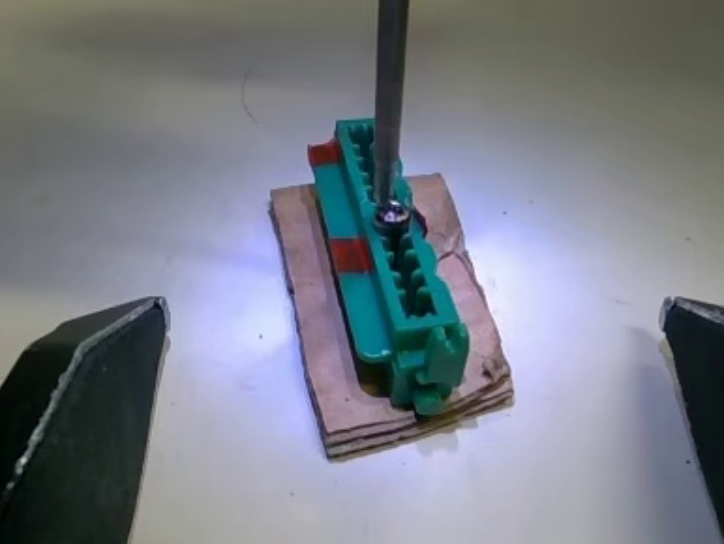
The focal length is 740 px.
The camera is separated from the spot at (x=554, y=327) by 110 millimeters.
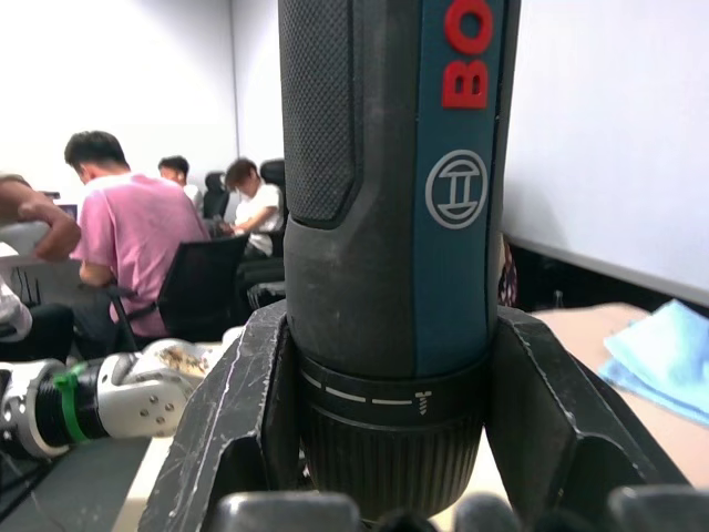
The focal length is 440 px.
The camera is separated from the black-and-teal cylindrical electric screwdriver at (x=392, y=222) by 62 millimeters.
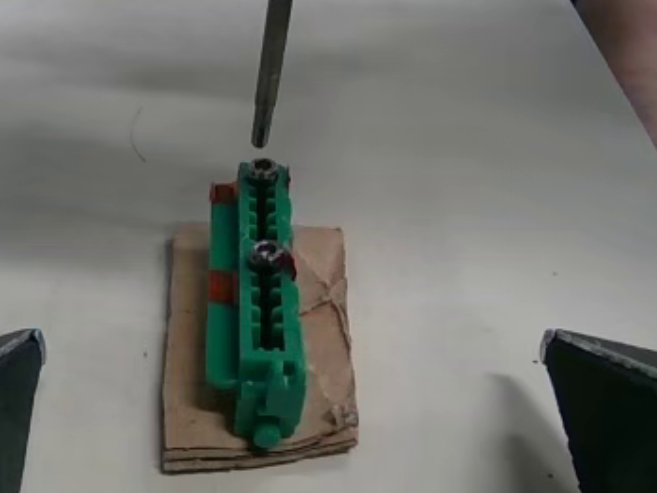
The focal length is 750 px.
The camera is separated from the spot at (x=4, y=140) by 150 millimeters.
